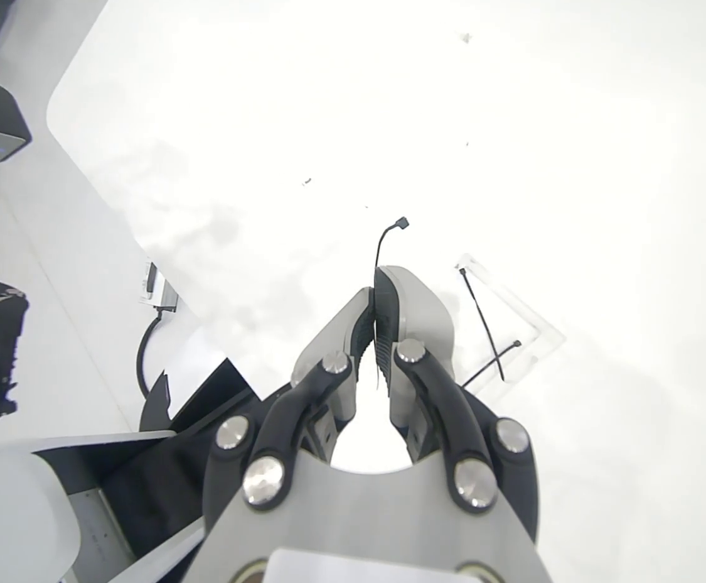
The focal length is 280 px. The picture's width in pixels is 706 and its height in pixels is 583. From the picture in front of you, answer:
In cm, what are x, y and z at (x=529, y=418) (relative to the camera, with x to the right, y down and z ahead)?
(14.8, 10.5, 22.5)

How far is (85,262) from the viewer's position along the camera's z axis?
1.514 m

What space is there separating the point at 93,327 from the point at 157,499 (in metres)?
1.256

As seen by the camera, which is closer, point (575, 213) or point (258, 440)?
point (258, 440)

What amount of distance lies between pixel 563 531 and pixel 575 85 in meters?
0.364

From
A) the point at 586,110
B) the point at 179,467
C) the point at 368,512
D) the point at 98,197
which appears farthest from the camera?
the point at 98,197

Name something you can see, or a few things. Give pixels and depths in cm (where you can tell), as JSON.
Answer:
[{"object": "black cable", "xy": [140, 356]}, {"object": "small grey box", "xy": [158, 290], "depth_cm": 123.1}, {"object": "clear plastic tray", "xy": [545, 324]}]

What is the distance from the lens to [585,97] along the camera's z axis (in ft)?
0.704

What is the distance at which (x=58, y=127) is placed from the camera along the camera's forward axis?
454mm

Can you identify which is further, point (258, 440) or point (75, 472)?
point (75, 472)

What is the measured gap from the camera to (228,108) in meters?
0.350

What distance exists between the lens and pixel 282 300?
31.3cm

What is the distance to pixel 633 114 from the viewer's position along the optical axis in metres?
0.202

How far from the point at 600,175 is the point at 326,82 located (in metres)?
0.286

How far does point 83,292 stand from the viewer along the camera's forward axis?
4.951 feet

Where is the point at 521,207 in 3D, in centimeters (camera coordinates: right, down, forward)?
(14.8, -7.4, 23.1)

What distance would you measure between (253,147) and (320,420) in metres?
0.348

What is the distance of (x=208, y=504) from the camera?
0.215 feet
